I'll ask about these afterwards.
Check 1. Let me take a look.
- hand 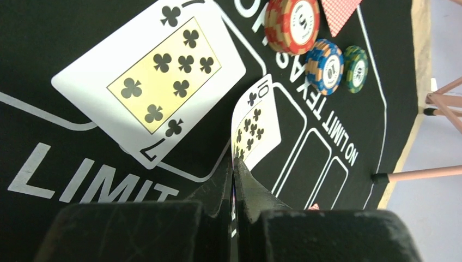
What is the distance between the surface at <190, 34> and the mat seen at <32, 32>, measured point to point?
Approx. 6.6 cm

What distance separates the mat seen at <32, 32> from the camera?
Approx. 8.5 cm

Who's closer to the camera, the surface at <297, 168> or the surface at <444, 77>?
The surface at <297, 168>

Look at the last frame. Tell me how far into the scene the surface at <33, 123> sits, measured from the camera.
Approx. 9.2 cm

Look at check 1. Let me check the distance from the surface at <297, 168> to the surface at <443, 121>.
Approx. 58.4 cm

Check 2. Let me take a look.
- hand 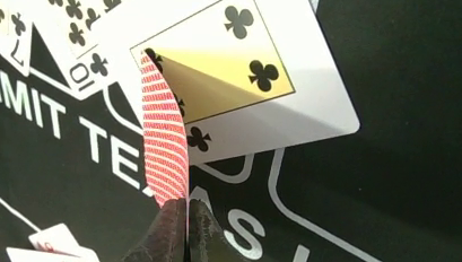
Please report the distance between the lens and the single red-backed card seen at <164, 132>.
Approx. 17.2 cm

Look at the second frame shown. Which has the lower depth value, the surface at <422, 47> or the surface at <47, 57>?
The surface at <422, 47>

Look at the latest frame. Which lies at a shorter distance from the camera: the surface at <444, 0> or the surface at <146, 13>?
The surface at <444, 0>

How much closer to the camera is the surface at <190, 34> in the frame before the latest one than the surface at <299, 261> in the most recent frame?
4.9 cm

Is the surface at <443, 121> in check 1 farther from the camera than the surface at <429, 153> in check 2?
Yep

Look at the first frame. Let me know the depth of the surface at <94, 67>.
Approx. 10.0 cm

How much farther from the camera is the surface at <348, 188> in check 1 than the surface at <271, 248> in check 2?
17.4 cm

